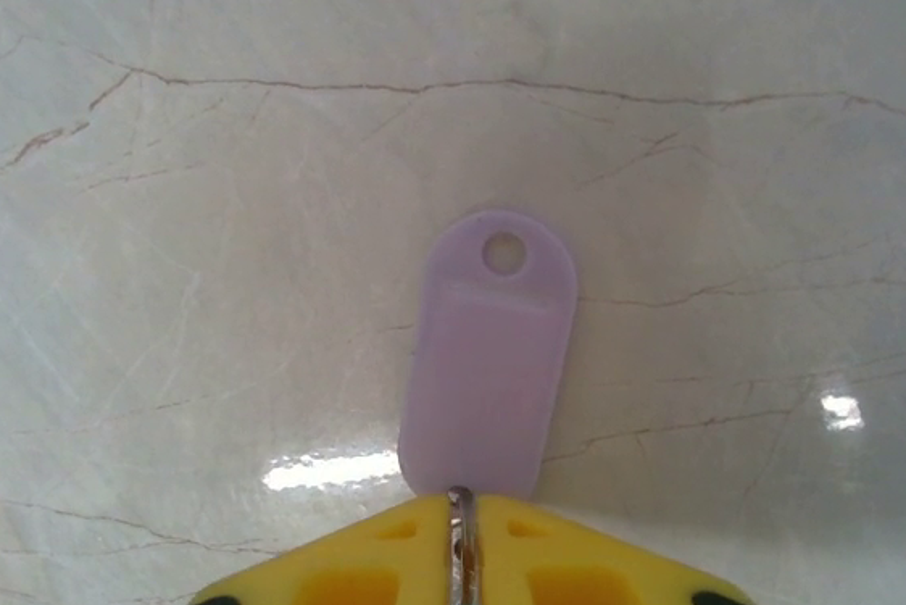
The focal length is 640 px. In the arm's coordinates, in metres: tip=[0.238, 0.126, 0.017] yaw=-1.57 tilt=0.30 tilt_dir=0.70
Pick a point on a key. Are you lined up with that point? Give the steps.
Key: pixel (489, 352)
Where the gripper would land: (471, 500)
Offset right in the picture ≈ 0.003 m
Offset up in the picture ≈ 0.024 m
Picture right, in the arm's axes = (cos(yaw), sin(yaw)) = (cos(-1.57), sin(-1.57)) = (0.001, -1.000)
Picture up, in the arm's axes = (-sin(yaw), cos(yaw)) = (1.000, 0.001)
Move = offset right × picture right + offset up × picture up = 0.003 × (0.001, -1.000) + 0.024 × (1.000, 0.001) = (0.024, -0.003) m
New position = tip + move = (0.238, 0.126) + (0.024, -0.003) = (0.262, 0.123) m
Distance to move = √(0.024² + (-0.003)²) = 0.024 m
Lined up (within 0.02 m)? 0.024 ≥ 0.02, so no
